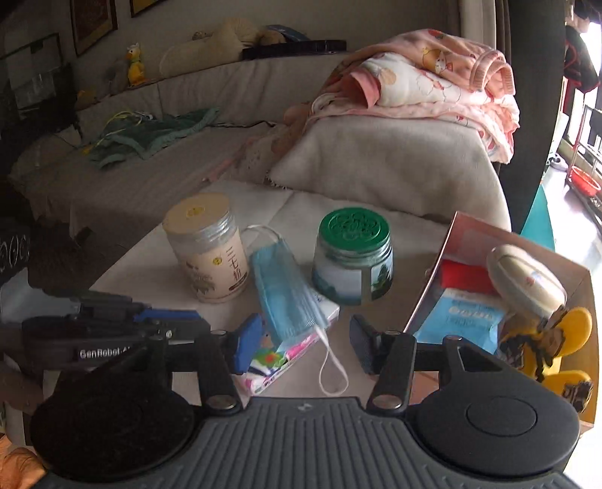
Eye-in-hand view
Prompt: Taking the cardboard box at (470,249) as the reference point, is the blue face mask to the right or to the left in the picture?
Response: left

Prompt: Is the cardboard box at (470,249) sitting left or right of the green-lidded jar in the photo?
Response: right

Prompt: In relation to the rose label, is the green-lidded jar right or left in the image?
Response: right

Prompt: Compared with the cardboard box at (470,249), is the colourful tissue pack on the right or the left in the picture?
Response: left

